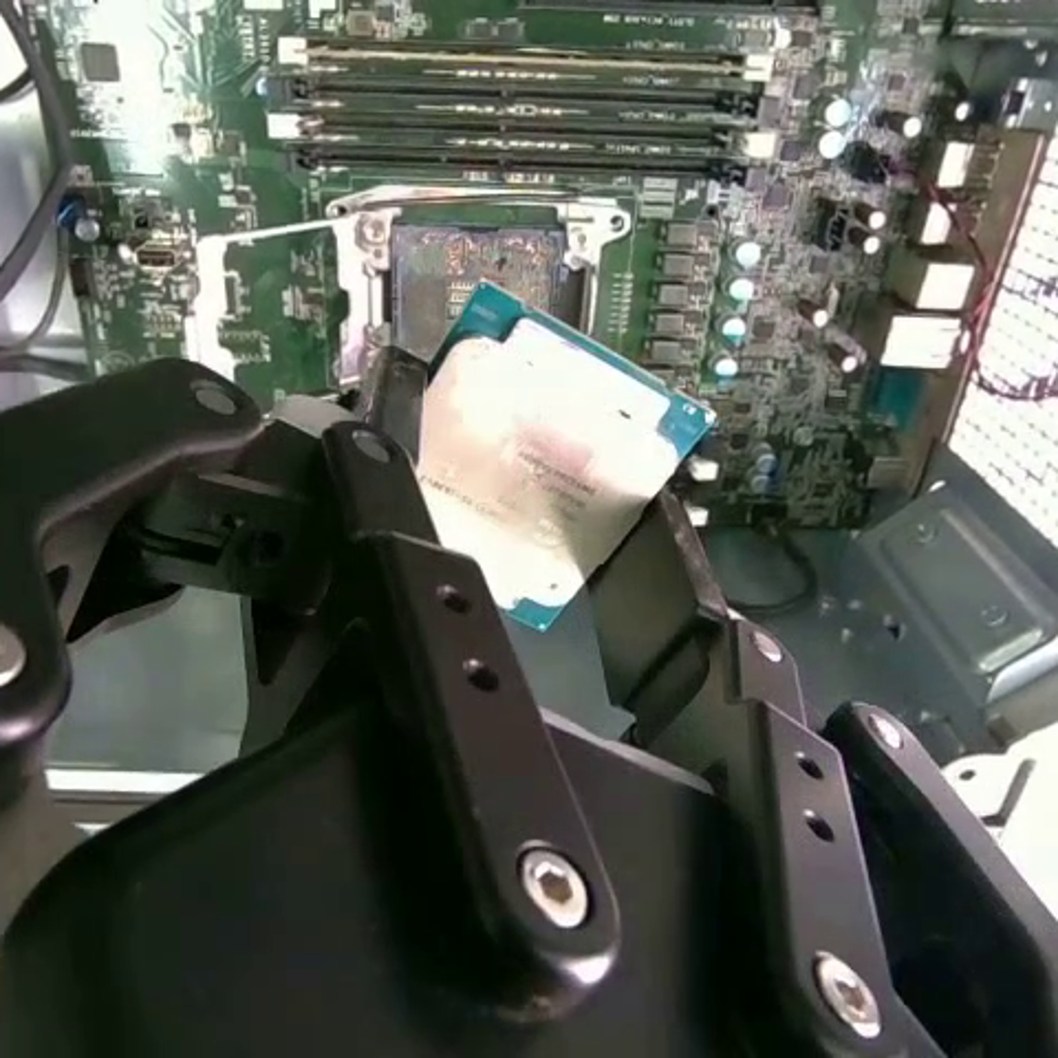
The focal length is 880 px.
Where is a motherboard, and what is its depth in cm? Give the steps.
Location: (303, 181)
Endpoints: (71, 263), (889, 263)
Size in pixels = 889 − 71 = 818 px
Actual size ≈ 28.6 cm
Distance = focal length × actual size / size in pixels = 880 × 28.6 / 818 = 30.8 cm
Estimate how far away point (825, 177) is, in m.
0.29
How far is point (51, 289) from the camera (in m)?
0.32
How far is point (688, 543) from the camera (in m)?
0.15
